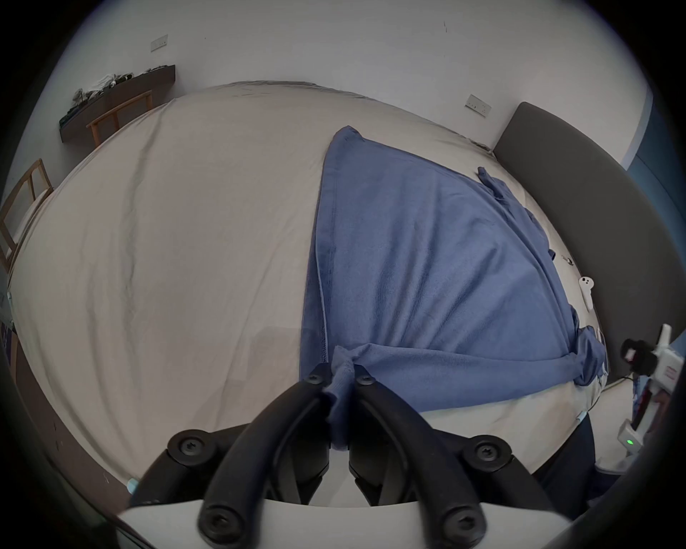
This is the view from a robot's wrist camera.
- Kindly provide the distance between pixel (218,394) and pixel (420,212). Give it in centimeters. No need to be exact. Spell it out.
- thirty centimetres
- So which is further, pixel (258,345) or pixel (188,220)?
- pixel (188,220)
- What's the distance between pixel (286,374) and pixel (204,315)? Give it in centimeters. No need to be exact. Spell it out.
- eight centimetres
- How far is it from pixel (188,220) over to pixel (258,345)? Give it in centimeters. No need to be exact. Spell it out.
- sixteen centimetres
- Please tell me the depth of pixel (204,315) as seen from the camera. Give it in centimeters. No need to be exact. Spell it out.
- fourteen centimetres
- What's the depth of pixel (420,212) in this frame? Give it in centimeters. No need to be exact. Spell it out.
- twenty-six centimetres
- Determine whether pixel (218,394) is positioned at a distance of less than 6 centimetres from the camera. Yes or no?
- no
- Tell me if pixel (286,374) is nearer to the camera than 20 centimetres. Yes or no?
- yes
